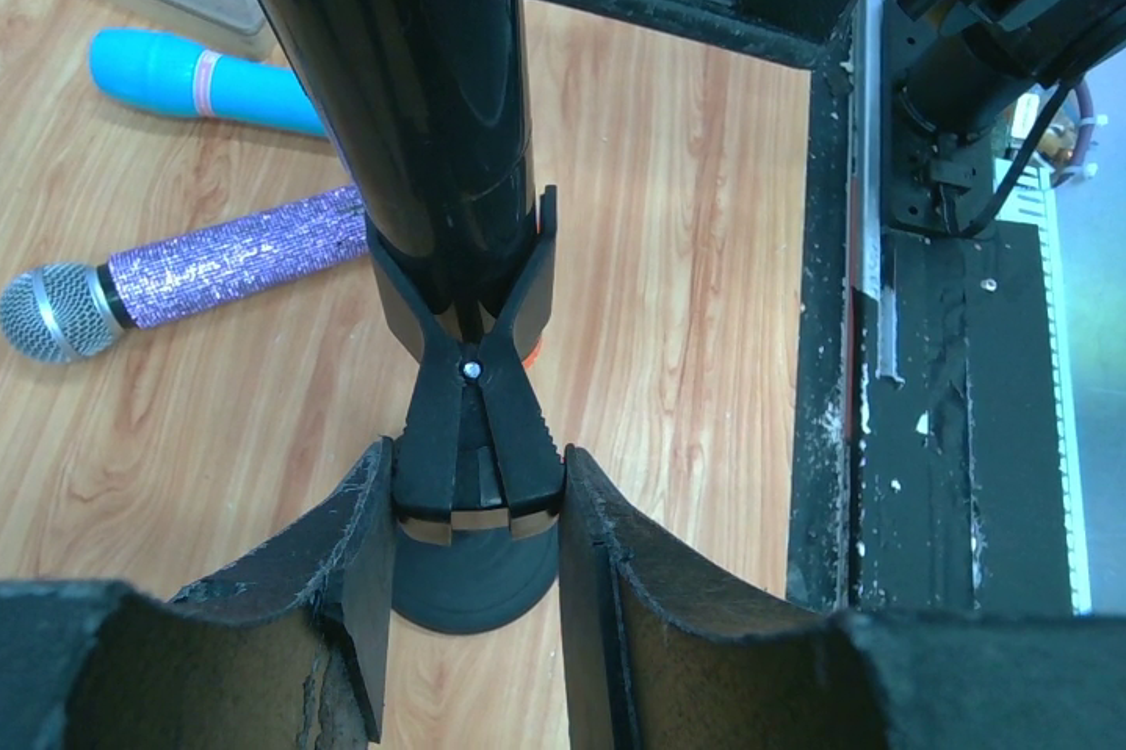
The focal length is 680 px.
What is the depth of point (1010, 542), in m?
0.369
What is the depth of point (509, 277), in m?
0.155
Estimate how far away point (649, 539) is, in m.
0.093
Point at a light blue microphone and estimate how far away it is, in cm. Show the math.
Position in the image: (158, 72)
Opposite edges: (202, 116), (215, 52)
Apparent size = √((215 − 202)² + (116 − 52)²) = 65 px
True size ≈ 3.7 cm
Depth = focal length × true size / apparent size = 680 × 3.7 / 65 = 38.7 cm
